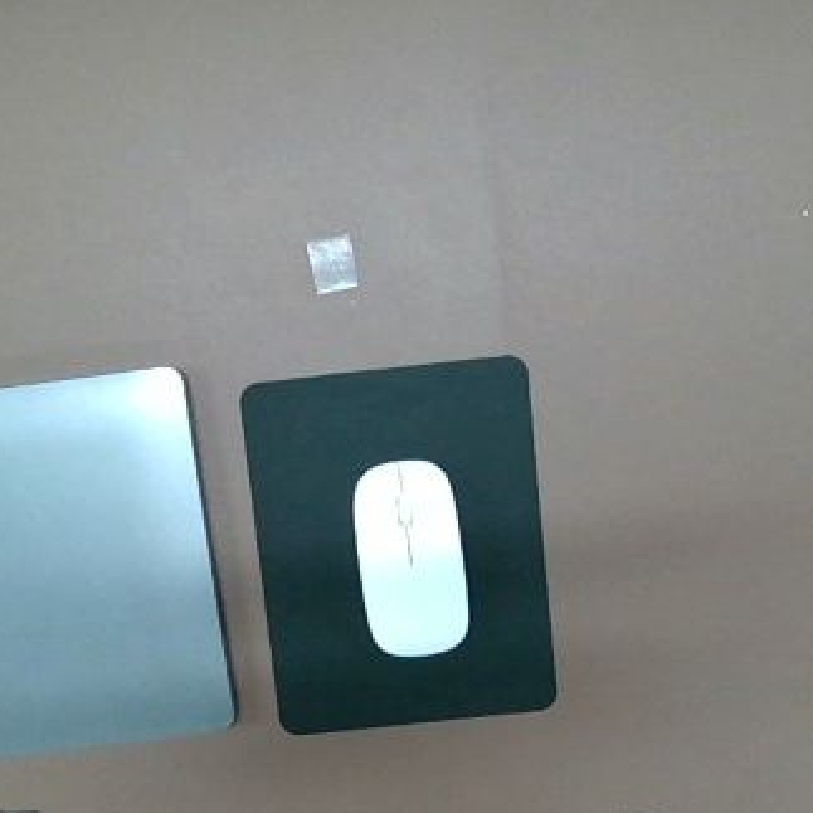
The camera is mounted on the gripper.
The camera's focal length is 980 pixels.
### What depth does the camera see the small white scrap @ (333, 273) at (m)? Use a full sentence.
Looking through the camera, the small white scrap @ (333, 273) is about 0.541 m away.

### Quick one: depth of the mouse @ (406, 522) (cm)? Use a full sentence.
The depth of the mouse @ (406, 522) is 55.7 cm.

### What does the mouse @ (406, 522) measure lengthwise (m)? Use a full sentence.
Taking its longest dimension, the mouse @ (406, 522) measures about 0.113 m.

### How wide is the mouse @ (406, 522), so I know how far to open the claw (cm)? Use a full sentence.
Width-wise, the mouse @ (406, 522) comes in at 6.0 cm.

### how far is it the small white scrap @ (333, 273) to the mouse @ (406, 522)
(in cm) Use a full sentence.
The Euclidean distance from the small white scrap @ (333, 273) to the mouse @ (406, 522) measures 14.5 cm.

